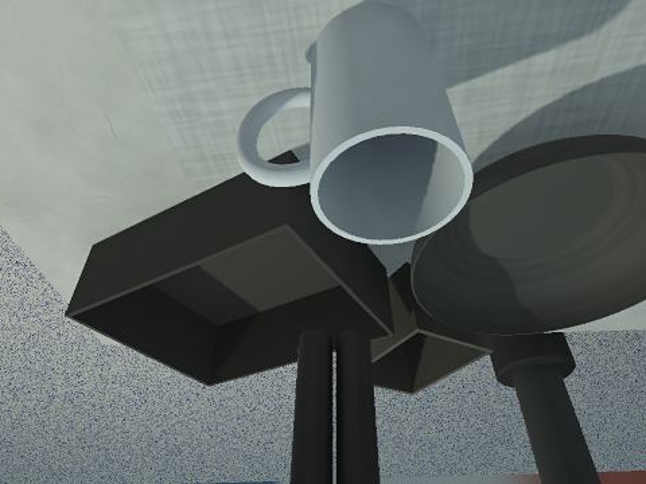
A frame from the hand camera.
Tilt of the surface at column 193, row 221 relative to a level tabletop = 90°
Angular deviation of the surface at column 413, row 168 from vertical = 0°
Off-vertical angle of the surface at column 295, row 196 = 0°
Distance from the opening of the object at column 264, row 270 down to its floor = 6 cm
